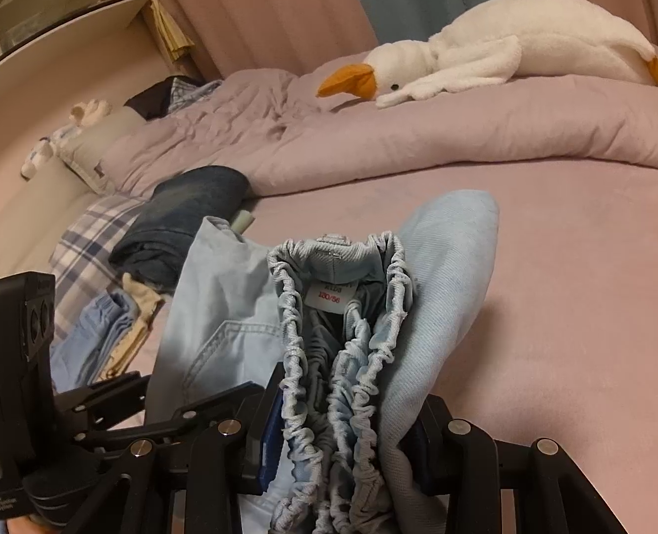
Give a pixel on a white size label, and its distance along the optical axis in inches. Write 'null' for anything that's not in the picture.
x=329, y=294, 4 inches
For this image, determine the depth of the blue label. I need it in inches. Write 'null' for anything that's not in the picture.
null
Give an estimate of the distance between the surface at x=406, y=192 and the surface at x=489, y=95. I need it in inches.
approximately 6 inches
Give an estimate of the distance between the bunched elastic waistband located at x=339, y=329 and the surface at x=515, y=160. I need it in inches. Write 'null' for anything that's not in the picture.
approximately 11 inches
Could you figure out which of the surface at x=310, y=211 and the surface at x=435, y=249 is farther away?
the surface at x=310, y=211
